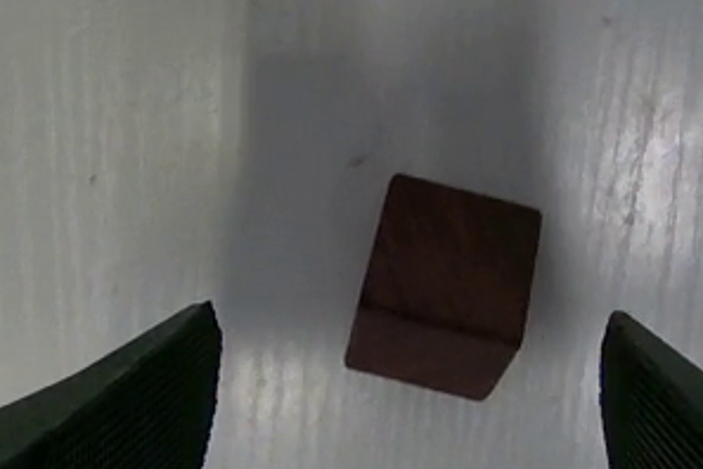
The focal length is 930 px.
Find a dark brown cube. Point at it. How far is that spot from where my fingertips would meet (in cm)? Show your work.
Where the fingertips would meet: pixel (404, 331), depth ≈ 14.9 cm
Dark brown cube: pixel (441, 311), depth ≈ 17.0 cm
Forward = object depth − fingertip depth = 17.0 − 14.9 = 2.1 cm
Right of the fingertips ≈ 0.6 cm
Down from the fingertips ≈ -0.1 cm
Total distance = √(forward² + right² + down²) = √(2.1² + 0.6² + (-0.1)²) = 2.2 cm
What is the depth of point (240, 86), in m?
0.173
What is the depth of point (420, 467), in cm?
19.1
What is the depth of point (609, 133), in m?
0.175
